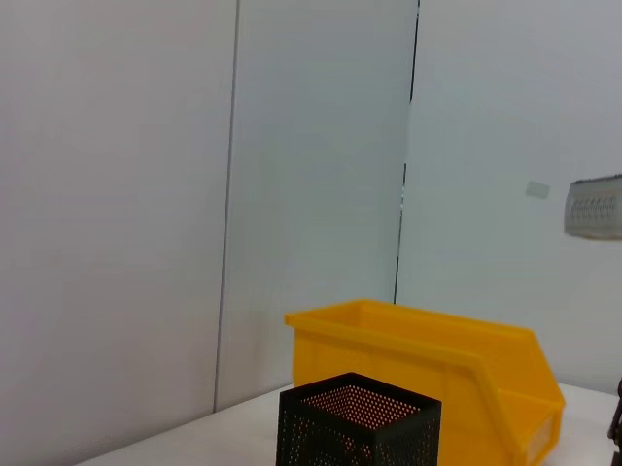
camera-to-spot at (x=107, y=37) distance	46.5 cm
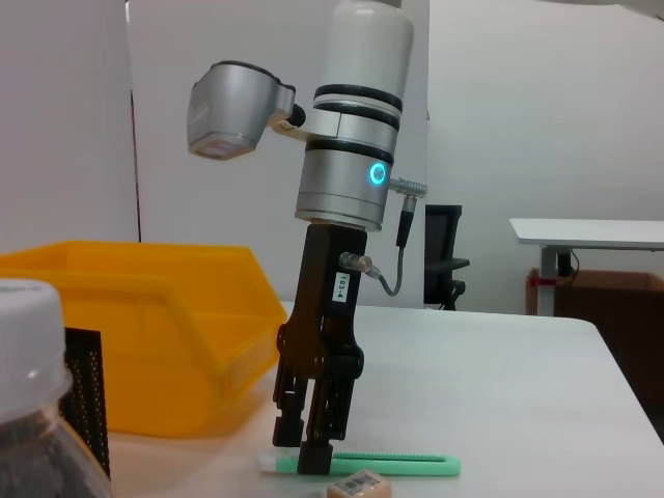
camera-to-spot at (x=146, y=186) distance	88.8 cm
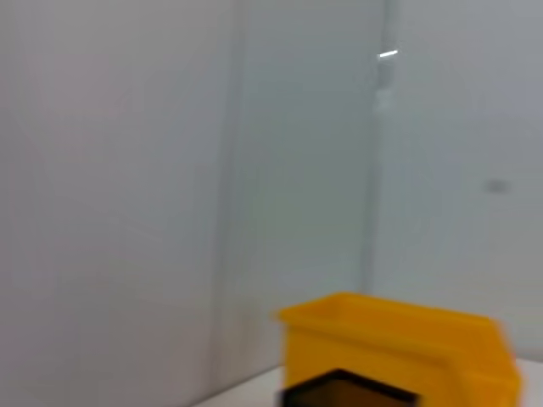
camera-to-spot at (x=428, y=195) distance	88.7 cm
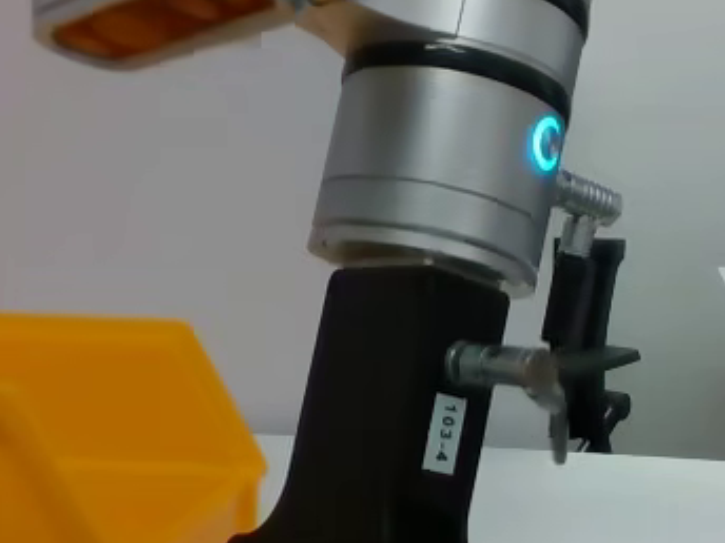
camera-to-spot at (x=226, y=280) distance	85.2 cm
